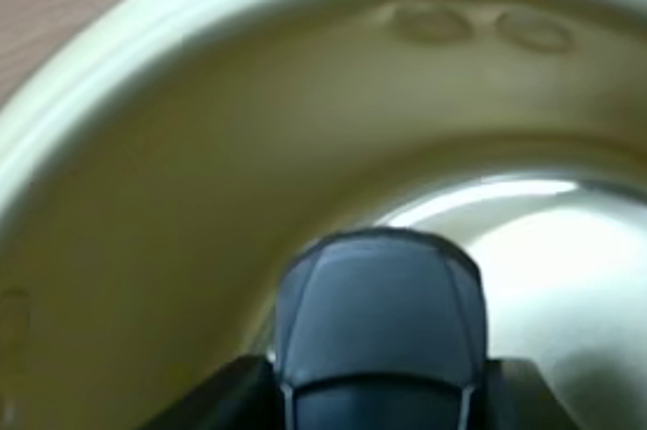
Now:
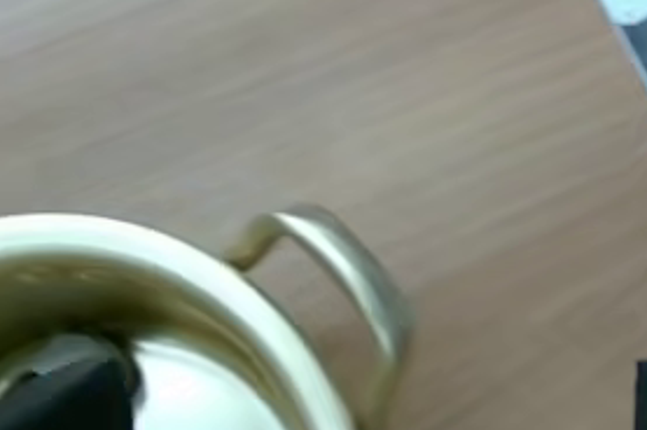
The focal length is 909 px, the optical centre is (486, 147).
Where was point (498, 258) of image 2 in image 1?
out of view
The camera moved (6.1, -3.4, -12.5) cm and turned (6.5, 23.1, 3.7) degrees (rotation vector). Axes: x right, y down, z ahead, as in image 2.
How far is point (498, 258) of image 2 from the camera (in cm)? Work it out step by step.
In image 1: out of view, so can't triangulate
Estimated depth ≈ 29.3 cm
